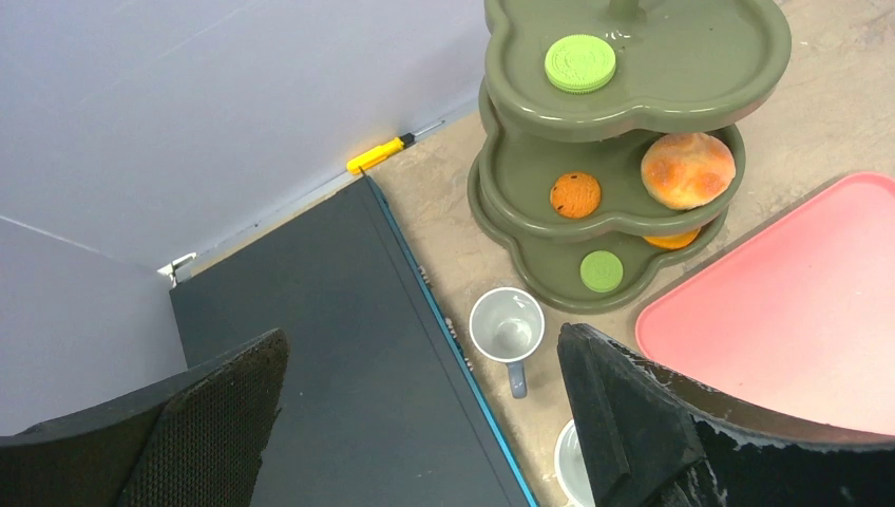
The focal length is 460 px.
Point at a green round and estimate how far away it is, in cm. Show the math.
Location: (579, 62)
Edge pixels: (545, 64), (614, 64)
Apparent span = 614 - 545 = 69 px
Physical span ~ 4.3 cm
Distance = focal length * physical span / apparent span = 460 * 4.3 / 69 = 28.7 cm
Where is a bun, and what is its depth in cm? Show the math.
Location: (688, 168)
Edge pixels: (642, 173), (735, 169)
Apparent span = sqrt((735 - 642)**2 + (173 - 169)**2) = 93 px
Physical span ~ 6.7 cm
Distance = focal length * physical span / apparent span = 460 * 6.7 / 93 = 33.1 cm
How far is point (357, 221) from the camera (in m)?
0.53
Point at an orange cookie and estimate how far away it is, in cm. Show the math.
Location: (576, 187)
Edge pixels: (550, 195), (600, 195)
Apparent span = 600 - 550 = 50 px
Physical span ~ 4.0 cm
Distance = focal length * physical span / apparent span = 460 * 4.0 / 50 = 36.8 cm
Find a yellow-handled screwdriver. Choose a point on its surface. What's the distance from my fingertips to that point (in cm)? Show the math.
Where the fingertips would meet: pixel (430, 335), depth ~ 14.8 cm
Yellow-handled screwdriver: pixel (364, 161), depth ~ 61.4 cm
Forward = object depth - fingertip depth = 61.4 - 14.8 = 46.6 cm
Right of the fingertips ~ -11.4 cm
Down from the fingertips ~ -15.6 cm
Total distance = sqrt(forward**2 + right**2 + down**2) = sqrt(46.6**2 + (-11.4)**2 + (-15.6)**2) = 50.4 cm
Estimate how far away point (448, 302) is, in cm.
52.3
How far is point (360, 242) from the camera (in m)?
0.52
